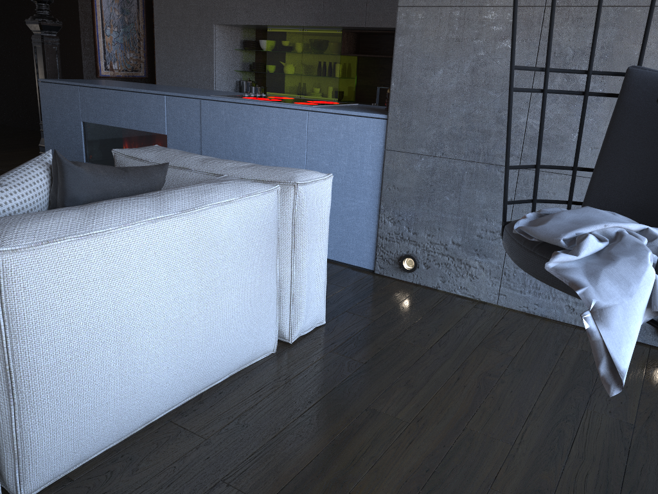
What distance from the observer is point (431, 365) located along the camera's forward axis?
2162 mm

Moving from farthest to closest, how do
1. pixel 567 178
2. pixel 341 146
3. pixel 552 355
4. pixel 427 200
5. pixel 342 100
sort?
pixel 342 100
pixel 341 146
pixel 427 200
pixel 567 178
pixel 552 355

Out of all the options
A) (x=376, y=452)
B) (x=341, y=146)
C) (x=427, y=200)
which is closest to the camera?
(x=376, y=452)

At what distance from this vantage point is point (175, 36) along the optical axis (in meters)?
6.52

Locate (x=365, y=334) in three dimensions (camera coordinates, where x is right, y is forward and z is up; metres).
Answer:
(0.15, 2.39, -0.35)

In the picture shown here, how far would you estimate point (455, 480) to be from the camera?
1559 millimetres

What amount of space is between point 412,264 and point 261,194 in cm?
121

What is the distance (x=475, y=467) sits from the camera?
5.30 feet

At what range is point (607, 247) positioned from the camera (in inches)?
44.7

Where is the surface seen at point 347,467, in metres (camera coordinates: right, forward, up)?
(0.05, 1.58, -0.60)

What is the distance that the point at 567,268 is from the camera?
112 cm

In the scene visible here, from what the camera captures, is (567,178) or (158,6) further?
(158,6)

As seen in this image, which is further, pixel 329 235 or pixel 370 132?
pixel 329 235

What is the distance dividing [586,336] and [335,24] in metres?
4.00

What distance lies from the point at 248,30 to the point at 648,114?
5.94 meters

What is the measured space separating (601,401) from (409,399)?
686 millimetres

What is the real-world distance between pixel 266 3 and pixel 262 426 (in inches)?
199

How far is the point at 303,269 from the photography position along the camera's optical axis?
7.20ft

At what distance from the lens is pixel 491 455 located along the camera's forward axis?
167 centimetres

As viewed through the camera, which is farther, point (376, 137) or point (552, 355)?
point (376, 137)

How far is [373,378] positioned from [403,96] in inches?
55.9

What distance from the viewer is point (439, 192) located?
2.78 metres

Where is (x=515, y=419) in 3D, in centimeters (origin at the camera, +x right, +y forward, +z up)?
(61, 186, -55)
